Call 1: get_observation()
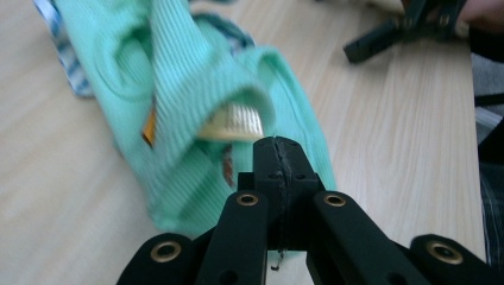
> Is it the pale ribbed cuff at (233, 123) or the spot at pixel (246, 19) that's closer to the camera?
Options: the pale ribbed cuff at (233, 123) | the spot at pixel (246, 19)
the pale ribbed cuff at (233, 123)
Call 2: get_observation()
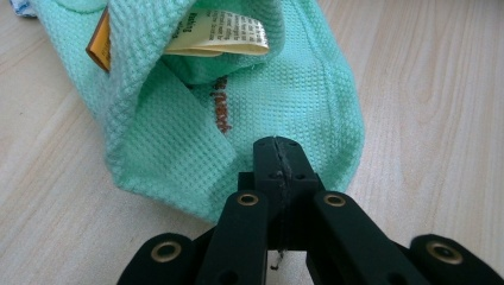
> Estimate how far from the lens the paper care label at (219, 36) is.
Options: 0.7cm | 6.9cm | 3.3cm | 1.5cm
6.9cm
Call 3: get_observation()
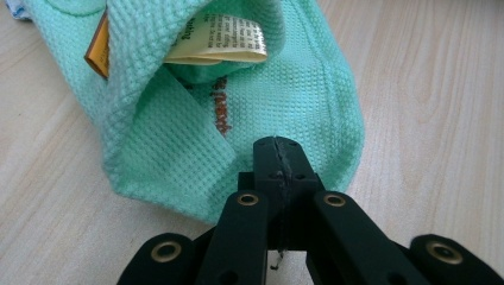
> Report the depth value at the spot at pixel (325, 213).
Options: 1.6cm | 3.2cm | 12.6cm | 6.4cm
6.4cm
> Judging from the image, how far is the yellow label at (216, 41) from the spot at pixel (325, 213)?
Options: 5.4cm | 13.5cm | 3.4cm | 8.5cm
5.4cm
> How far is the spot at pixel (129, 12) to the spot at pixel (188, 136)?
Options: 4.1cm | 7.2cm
4.1cm
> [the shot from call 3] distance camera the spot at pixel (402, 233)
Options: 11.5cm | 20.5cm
11.5cm
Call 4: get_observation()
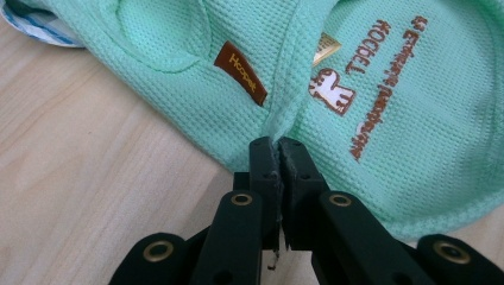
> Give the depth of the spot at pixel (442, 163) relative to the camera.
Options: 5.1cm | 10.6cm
10.6cm
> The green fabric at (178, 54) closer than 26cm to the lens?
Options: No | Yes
Yes
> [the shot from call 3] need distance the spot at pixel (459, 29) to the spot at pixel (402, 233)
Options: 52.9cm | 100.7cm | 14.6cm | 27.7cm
14.6cm
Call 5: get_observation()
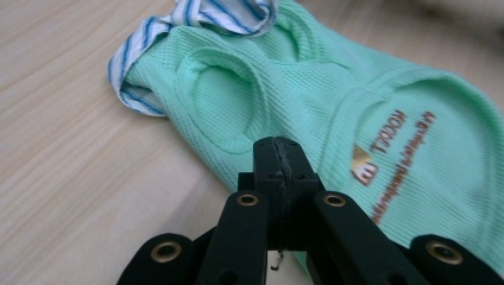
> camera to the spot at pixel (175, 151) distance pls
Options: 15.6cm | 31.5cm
15.6cm
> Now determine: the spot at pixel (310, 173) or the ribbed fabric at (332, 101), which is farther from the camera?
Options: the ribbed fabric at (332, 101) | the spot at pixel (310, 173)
the ribbed fabric at (332, 101)
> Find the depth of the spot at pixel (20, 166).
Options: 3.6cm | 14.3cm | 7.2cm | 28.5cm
14.3cm
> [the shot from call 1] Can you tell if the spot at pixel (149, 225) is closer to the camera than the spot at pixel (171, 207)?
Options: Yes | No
No
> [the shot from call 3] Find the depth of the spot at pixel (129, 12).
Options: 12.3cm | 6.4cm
6.4cm
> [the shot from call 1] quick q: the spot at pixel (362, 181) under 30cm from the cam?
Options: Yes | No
Yes
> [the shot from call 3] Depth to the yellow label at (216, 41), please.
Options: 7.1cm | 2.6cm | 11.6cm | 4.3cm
7.1cm
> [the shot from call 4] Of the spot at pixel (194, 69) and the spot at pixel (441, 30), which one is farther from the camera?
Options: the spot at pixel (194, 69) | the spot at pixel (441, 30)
the spot at pixel (441, 30)
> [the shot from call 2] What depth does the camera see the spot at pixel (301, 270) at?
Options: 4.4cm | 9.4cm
9.4cm
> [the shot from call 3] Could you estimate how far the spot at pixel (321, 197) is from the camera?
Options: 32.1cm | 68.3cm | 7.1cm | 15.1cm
7.1cm
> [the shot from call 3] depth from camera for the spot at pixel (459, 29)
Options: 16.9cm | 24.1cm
16.9cm
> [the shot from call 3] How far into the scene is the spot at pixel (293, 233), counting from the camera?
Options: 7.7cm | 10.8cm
7.7cm
